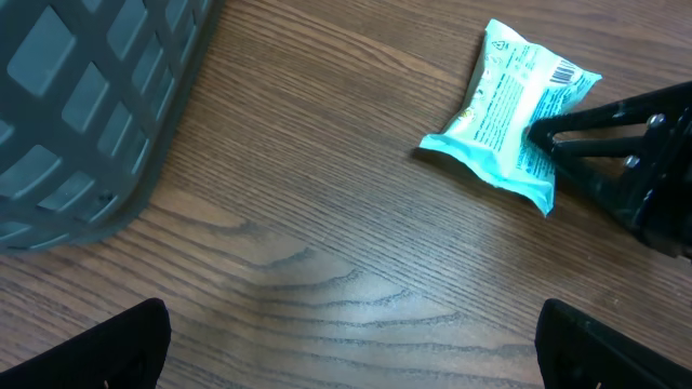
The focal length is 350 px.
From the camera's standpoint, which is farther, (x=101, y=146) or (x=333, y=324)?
(x=333, y=324)

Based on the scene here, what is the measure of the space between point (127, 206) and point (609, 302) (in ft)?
0.938

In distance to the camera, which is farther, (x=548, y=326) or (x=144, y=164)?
(x=144, y=164)

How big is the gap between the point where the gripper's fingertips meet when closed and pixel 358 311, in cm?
10.7

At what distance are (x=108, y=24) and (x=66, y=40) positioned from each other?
2.0 centimetres

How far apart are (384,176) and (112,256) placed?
0.165 metres

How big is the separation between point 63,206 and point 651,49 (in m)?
0.409

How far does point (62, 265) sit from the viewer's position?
0.191 metres

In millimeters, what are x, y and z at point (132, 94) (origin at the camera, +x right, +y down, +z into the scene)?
(-89, -42, 144)

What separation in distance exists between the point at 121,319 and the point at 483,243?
19.4cm

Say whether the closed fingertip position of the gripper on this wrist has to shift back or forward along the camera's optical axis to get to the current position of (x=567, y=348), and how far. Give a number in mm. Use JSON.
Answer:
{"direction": "back", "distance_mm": 21}

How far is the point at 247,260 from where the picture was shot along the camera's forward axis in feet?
0.659

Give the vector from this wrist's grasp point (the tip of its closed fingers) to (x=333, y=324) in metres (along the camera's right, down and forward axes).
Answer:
(-0.007, 0.038, 0.098)

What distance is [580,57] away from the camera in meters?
0.276

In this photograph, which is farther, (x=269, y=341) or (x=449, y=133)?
(x=449, y=133)

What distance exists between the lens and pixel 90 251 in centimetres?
19.5

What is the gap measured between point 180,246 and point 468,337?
0.172 meters

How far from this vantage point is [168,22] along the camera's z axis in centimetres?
15.8

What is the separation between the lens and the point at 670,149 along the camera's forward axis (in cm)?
15.0

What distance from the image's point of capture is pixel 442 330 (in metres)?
0.198

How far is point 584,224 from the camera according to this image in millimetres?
228

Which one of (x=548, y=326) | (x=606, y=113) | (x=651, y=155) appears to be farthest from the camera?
(x=606, y=113)

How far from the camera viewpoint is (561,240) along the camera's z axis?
0.730 ft

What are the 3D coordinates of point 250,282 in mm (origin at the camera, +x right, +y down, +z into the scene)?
(-55, 49, 197)

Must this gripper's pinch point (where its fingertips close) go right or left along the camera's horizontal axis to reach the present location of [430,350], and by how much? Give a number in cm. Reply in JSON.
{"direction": "right", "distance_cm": 4.7}

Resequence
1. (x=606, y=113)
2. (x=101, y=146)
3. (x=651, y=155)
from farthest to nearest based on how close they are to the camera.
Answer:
(x=606, y=113) > (x=651, y=155) > (x=101, y=146)

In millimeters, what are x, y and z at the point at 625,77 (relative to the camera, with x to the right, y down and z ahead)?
(219, -93, 274)
